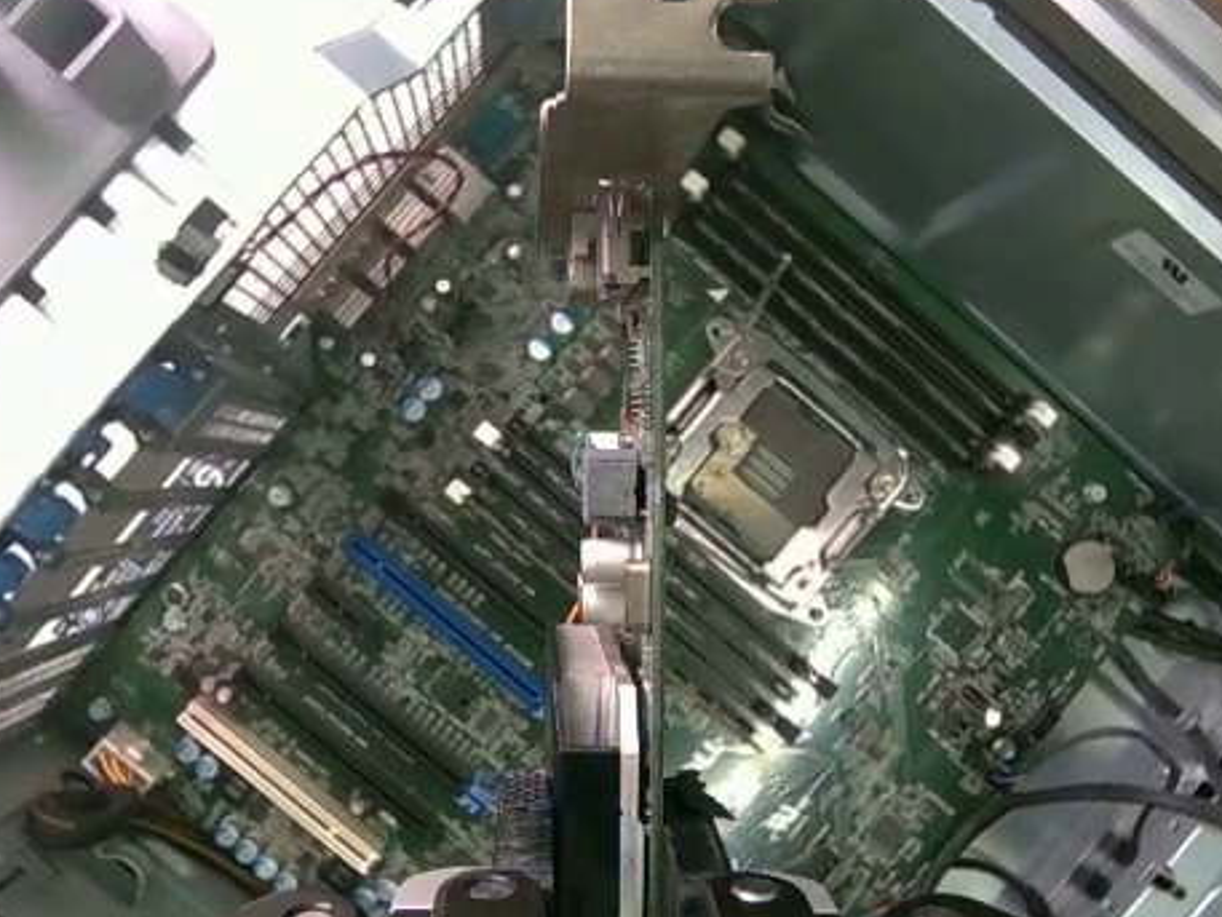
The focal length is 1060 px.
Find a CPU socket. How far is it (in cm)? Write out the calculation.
Location: (779, 487)
Edge pixels: (717, 561), (823, 410)
Span in pixels = sqrt((823 - 717)^2 + (561 - 410)^2) = 184 px
True span ≈ 6.7 cm
Distance from the camera = focal length * true span / span in pixels = 1060 * 6.7 / 184 = 38.6 cm
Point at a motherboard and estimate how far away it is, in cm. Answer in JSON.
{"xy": [915, 552], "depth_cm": 38.6}
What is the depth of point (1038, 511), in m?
0.387
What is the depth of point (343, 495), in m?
0.380
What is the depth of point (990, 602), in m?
0.387
